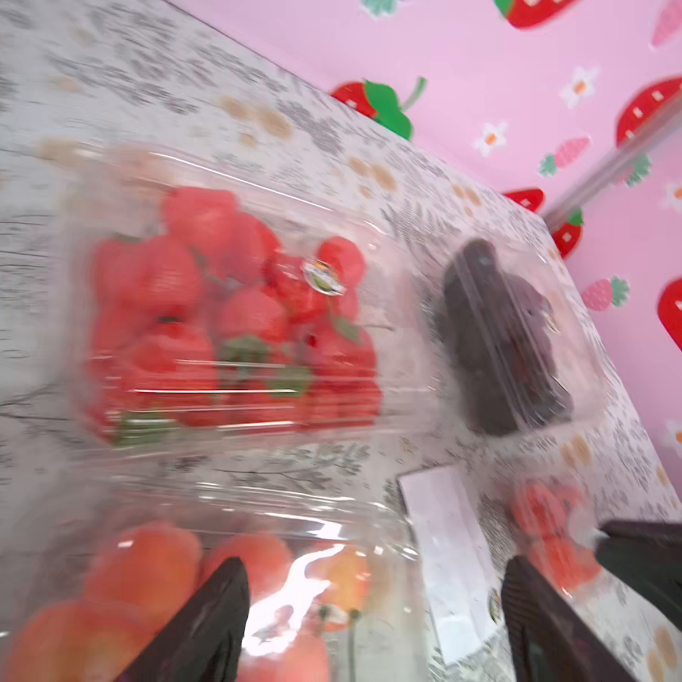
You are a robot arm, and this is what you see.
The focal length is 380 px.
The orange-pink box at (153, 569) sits 107 millimeters from the gripper's fingertips.
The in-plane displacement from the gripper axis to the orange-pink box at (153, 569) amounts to 89 millimeters left and 49 millimeters down.
